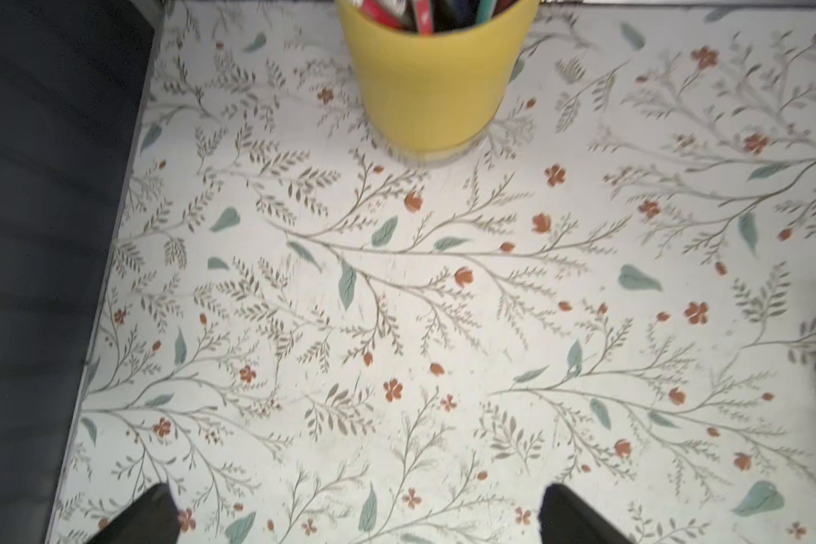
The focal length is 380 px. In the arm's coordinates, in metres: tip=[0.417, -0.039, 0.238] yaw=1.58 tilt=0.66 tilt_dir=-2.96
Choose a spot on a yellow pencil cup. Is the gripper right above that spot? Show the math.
Yellow pencil cup: at (430, 82)
Where the gripper would land: (393, 404)
Gap right in the picture ≈ 0.030 m
Gap up in the picture ≈ 0.170 m
Picture right, in the arm's axes = (cos(yaw), sin(yaw)) = (cos(1.58), sin(1.58)) = (-0.009, 1.000)
Picture up, in the arm's axes = (-sin(yaw), cos(yaw)) = (-1.000, -0.009)
Move = gap right × picture right + gap up × picture up = 0.030 × (-0.009, 1.000) + 0.170 × (-1.000, -0.009) = (-0.170, 0.028) m
New position = tip + move = (0.417, -0.039) + (-0.170, 0.028) = (0.247, -0.011) m
Distance to move = √((-0.170)² + 0.028²) = 0.172 m
Lined up (within 0.02 m)? 0.172 ≥ 0.02, so no
